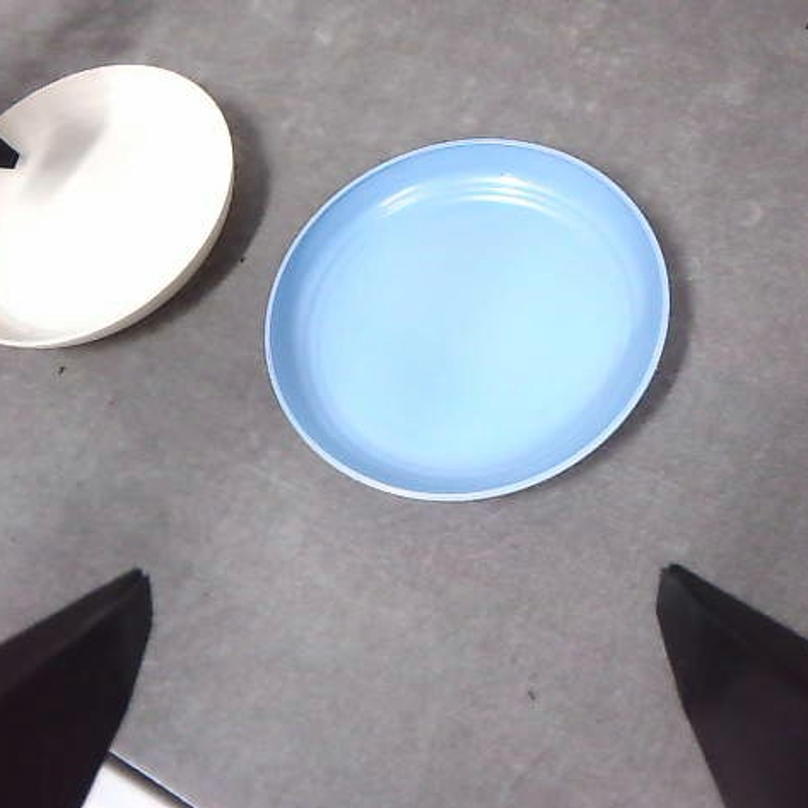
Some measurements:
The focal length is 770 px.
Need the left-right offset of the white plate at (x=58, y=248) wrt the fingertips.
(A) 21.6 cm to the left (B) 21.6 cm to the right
(A) 21.6 cm to the left
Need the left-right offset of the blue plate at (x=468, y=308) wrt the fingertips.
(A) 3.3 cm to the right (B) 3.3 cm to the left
(A) 3.3 cm to the right
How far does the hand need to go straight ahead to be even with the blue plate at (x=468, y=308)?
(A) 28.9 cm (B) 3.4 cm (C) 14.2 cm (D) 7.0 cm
(A) 28.9 cm
